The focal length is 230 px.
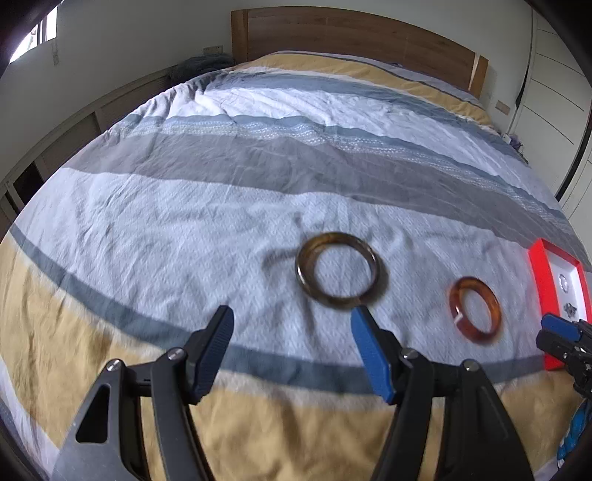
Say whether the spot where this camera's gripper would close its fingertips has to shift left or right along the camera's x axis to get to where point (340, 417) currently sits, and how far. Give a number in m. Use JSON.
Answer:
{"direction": "right", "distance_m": 0.034}

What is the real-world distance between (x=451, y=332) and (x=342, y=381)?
11.0 centimetres

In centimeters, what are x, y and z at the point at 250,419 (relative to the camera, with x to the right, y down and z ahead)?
(-2.9, 11.4, 12.0)

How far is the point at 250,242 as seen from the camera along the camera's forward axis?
211mm

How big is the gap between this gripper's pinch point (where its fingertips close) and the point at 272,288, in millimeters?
55

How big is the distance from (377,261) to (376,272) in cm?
1.3

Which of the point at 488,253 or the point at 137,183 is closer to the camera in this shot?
the point at 488,253

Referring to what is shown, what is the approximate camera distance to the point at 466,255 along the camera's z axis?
0.695 ft

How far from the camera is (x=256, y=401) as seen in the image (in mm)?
128

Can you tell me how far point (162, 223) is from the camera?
0.223 meters

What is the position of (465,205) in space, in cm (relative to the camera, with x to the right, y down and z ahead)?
(26.4, -6.7, 27.0)

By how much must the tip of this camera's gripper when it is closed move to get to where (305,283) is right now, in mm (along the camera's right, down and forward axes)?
(10, -7, 51)

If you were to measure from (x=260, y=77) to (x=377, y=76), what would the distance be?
23.30 inches

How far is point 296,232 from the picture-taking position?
0.221 meters

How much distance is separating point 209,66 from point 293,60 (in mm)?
655

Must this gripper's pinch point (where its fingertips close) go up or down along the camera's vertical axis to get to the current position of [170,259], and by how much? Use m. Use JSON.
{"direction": "up", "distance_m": 0.025}

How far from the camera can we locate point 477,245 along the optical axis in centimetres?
22.0

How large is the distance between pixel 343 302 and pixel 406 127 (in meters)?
0.535

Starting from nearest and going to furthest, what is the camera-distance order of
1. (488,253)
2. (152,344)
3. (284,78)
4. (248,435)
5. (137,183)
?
(248,435) < (152,344) < (488,253) < (137,183) < (284,78)

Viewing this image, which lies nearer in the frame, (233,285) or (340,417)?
(340,417)

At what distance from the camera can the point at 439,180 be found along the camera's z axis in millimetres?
310

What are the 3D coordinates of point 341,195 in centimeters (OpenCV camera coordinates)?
(5.7, -6.4, 26.1)

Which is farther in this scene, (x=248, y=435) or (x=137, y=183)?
(x=137, y=183)

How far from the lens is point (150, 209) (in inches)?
9.28

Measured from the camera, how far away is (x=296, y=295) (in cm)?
17.9

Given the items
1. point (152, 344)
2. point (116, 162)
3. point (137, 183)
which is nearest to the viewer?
point (152, 344)

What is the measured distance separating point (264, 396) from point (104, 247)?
0.752 ft
